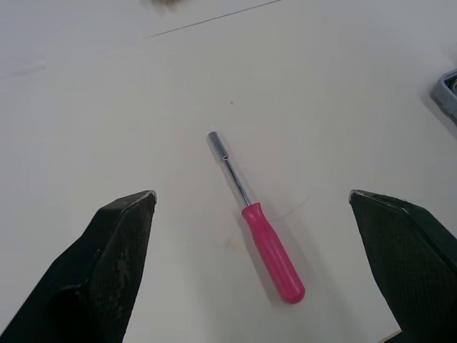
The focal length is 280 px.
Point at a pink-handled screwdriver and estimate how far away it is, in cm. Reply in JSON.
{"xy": [280, 267], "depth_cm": 22.6}
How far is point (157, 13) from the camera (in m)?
0.365
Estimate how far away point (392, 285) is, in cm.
7.8
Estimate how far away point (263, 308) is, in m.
0.231
